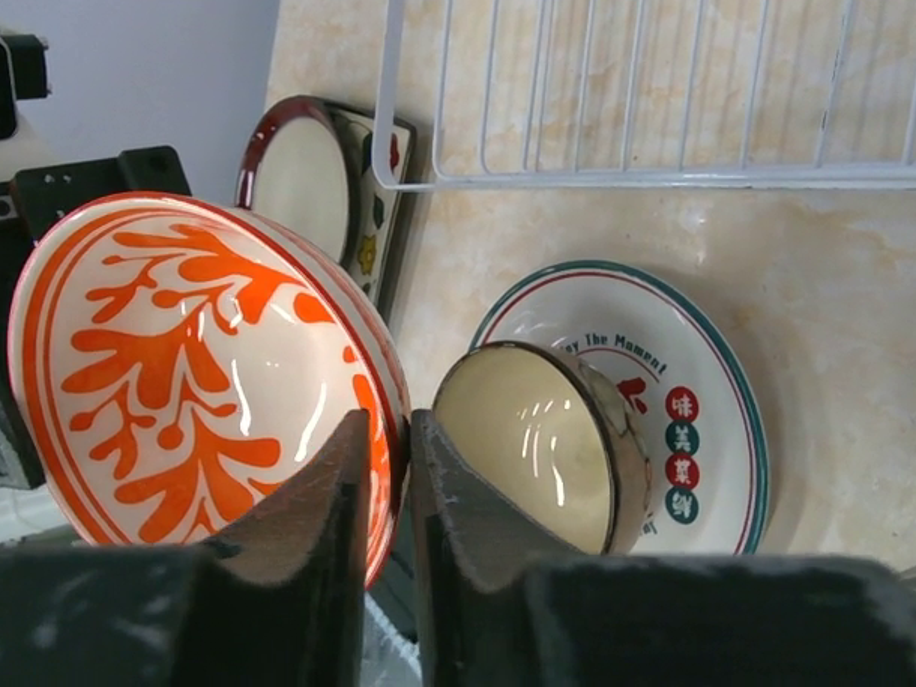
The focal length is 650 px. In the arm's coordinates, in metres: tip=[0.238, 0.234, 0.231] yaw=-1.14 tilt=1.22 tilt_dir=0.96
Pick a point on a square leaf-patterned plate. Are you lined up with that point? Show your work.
Square leaf-patterned plate: pixel (388, 208)
Spot straight below the gripper: (804, 401)
Offset right in the image ≈ -0.287 m
Offset up in the image ≈ 0.141 m
Image right, in the arm's axes = (cos(yaw), sin(yaw)) = (cos(-1.14), sin(-1.14)) = (0.418, -0.909)
Image up, in the arm's axes = (-sin(yaw), cos(yaw)) = (0.909, 0.418)
Move = offset right × image right + offset up × image up = -0.287 × (0.418, -0.909) + 0.141 × (0.909, 0.418) = (0.008, 0.320) m
Target = tip + move = (0.238, 0.234) + (0.008, 0.320) = (0.246, 0.554) m
Length of the move = √(0.008² + 0.320²) = 0.320 m
Lined up (within 0.02 m)? 0.320 ≥ 0.02, so no
